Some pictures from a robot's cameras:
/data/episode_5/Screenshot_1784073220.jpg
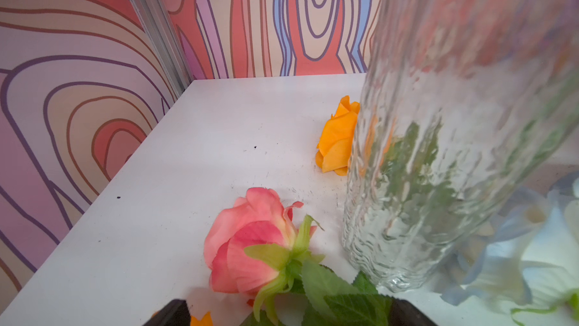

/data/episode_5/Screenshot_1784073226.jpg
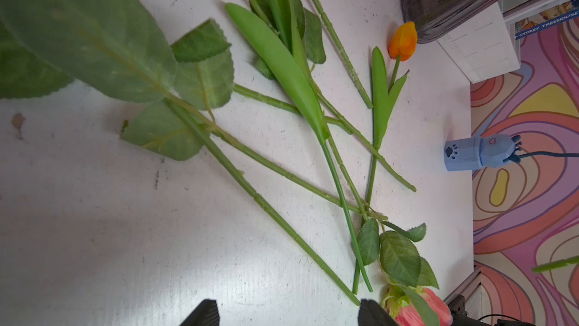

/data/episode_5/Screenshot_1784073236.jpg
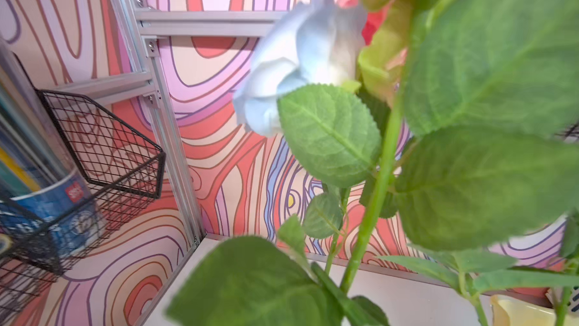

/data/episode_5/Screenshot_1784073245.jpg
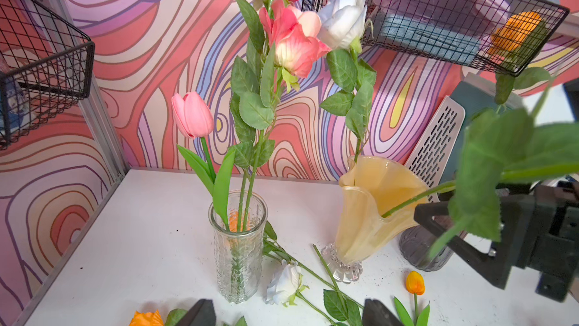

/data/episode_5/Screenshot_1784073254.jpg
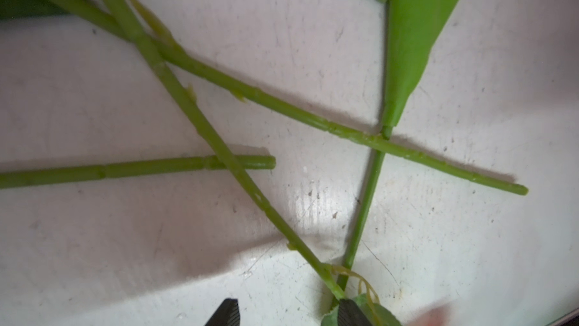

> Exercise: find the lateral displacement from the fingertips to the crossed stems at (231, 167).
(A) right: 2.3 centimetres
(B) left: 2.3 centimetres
(B) left: 2.3 centimetres
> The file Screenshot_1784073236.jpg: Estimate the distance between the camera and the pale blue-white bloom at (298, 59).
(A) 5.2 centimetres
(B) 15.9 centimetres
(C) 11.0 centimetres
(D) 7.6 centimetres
(D) 7.6 centimetres
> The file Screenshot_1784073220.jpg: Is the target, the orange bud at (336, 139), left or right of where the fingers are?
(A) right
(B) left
(A) right
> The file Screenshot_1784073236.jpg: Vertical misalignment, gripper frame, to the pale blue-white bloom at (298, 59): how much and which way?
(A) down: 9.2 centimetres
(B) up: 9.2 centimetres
(B) up: 9.2 centimetres
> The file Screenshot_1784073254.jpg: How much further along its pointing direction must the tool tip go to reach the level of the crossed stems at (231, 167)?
2.0 centimetres.
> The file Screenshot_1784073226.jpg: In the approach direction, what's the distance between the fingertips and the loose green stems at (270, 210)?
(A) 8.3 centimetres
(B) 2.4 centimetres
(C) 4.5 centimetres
(A) 8.3 centimetres
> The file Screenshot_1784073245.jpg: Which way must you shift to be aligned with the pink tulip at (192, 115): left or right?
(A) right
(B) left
(B) left
